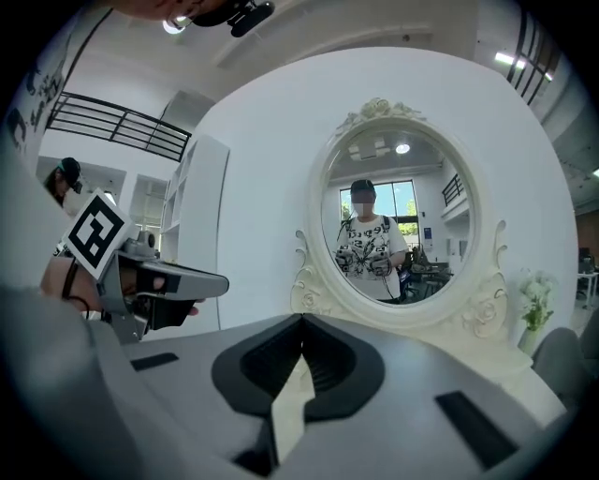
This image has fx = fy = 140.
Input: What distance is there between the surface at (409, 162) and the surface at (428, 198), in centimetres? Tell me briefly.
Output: Close to 12.4 cm.
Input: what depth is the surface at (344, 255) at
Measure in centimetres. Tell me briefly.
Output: Roughly 40.9 cm from the viewpoint.
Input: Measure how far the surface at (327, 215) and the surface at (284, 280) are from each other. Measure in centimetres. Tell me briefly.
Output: Straight line: 30.9 cm.
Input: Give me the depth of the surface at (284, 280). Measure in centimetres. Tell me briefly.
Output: Roughly 56.1 cm from the viewpoint.
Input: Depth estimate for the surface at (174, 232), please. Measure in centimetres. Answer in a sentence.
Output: It's 95.2 cm away.
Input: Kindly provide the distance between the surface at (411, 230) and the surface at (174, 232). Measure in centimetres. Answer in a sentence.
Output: My estimate is 149.9 cm.
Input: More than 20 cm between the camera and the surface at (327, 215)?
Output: Yes.
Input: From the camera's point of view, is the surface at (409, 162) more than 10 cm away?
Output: Yes.
